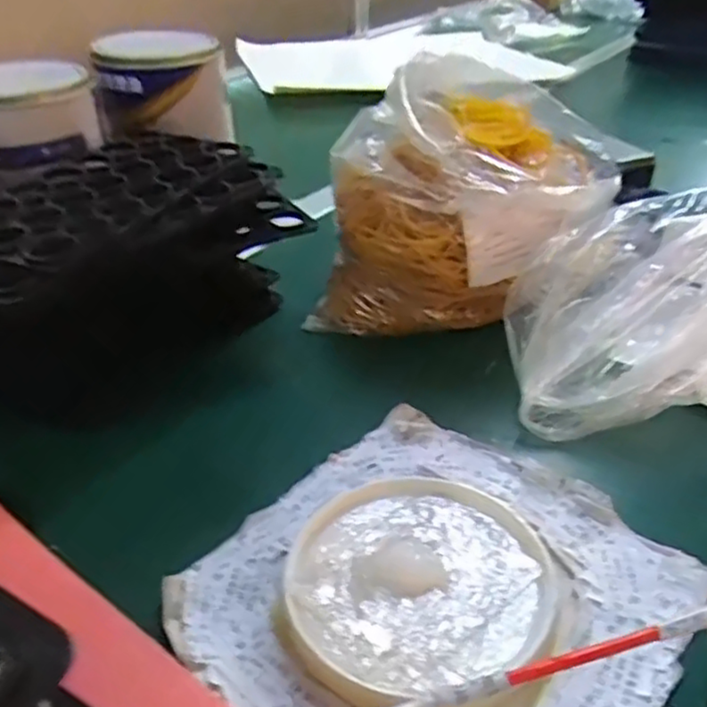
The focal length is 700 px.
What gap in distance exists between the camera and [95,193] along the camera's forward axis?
0.42m

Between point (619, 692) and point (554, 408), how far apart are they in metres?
0.17

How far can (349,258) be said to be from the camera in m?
0.51

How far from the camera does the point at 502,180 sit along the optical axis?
1.404 feet

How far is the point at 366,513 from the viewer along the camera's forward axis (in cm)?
34.8

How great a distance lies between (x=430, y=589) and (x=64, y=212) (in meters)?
0.28

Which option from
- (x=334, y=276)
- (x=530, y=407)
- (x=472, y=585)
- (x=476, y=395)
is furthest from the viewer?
(x=334, y=276)

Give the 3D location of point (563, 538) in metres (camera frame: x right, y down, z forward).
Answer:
(0.106, 0.093, 0.346)

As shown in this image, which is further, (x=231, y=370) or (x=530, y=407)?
(x=231, y=370)

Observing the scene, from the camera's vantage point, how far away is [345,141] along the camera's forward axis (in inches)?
19.16

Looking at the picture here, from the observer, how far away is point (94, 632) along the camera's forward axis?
292 mm

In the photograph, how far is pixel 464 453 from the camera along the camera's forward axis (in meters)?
0.40

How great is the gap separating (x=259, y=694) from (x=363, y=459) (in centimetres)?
14.6

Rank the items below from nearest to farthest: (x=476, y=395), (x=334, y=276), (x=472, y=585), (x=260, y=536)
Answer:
(x=472, y=585), (x=260, y=536), (x=476, y=395), (x=334, y=276)

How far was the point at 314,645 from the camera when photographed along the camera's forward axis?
0.28m

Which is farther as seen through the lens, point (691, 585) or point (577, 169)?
point (577, 169)

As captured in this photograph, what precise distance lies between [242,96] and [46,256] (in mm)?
764

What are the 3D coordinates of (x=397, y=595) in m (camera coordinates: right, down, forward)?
(0.020, 0.108, 0.306)

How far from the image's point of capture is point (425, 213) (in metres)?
0.45

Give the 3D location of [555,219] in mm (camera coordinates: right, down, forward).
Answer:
(136, -89, 470)

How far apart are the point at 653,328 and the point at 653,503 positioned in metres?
0.14

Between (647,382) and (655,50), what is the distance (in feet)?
3.33

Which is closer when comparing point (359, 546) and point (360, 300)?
point (359, 546)
